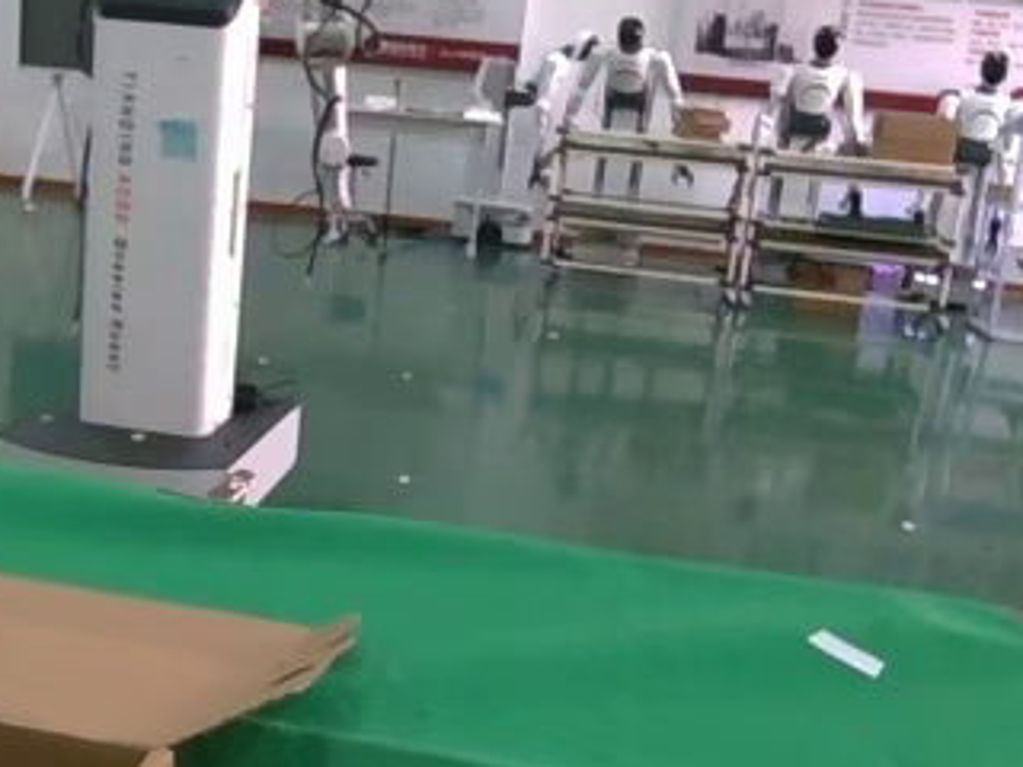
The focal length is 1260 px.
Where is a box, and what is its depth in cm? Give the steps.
Location: (906, 139)
Edges: (872, 135), (958, 142)
Span in the image = √((958 − 872)² + (142 − 135)²) = 86 px
Actual span ≈ 36.8 cm
Distance = focal length × actual span / span in the image = 1260 × 36.8 / 86 = 539.2 cm
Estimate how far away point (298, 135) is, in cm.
629.5
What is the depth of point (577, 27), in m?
6.40
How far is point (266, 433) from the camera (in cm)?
278.6
